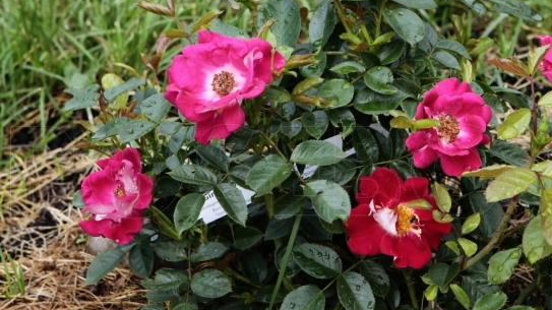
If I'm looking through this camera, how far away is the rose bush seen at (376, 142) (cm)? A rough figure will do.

About 88 centimeters

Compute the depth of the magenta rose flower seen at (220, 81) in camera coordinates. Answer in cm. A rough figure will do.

About 80 centimeters

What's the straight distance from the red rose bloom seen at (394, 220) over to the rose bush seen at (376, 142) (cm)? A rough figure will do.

About 6 centimeters

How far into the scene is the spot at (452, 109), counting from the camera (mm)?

About 827 millimeters

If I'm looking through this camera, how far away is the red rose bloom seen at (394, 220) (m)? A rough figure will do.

About 0.85 meters

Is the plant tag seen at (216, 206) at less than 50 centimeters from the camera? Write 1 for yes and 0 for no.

0

